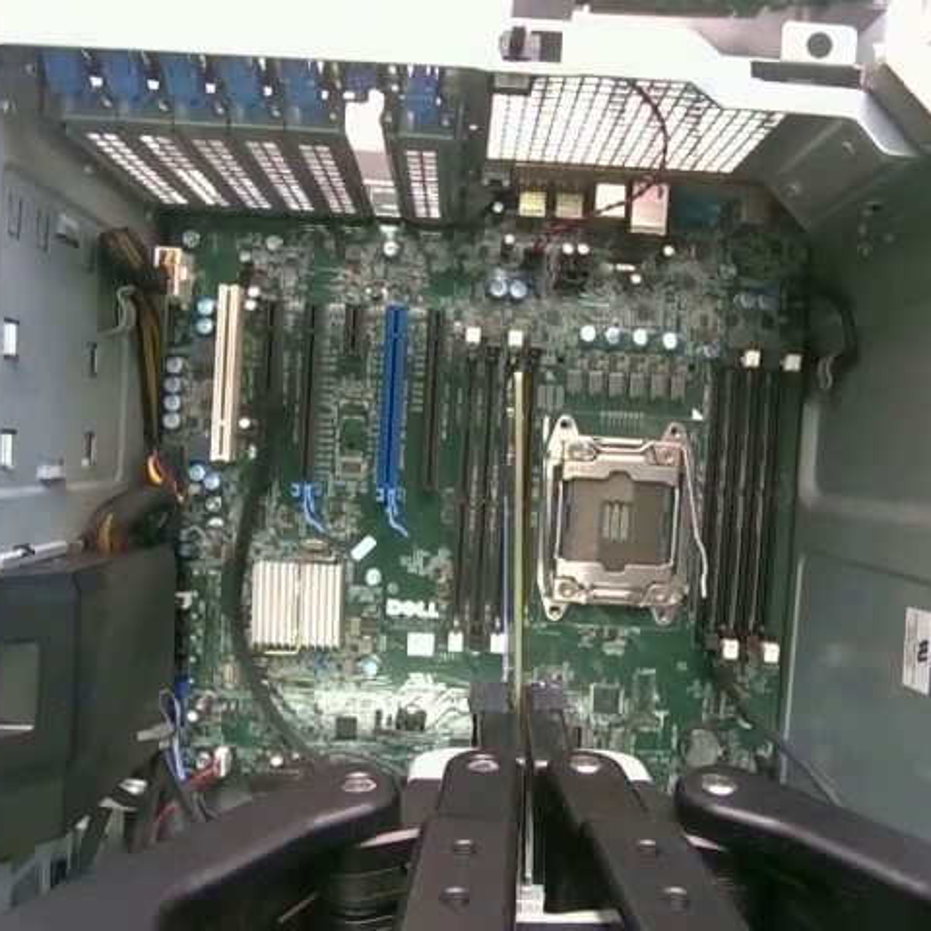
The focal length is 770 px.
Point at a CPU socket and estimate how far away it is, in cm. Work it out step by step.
Location: (617, 514)
Edges: (611, 604), (621, 439)
Span in the image = √((621 - 611)² + (604 - 439)²) = 165 px
True span ≈ 8.3 cm
Depth = focal length × true span / span in the image = 770 × 8.3 / 165 = 38.7 cm
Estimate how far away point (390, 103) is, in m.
0.265
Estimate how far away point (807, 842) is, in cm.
8.7
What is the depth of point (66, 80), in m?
0.259
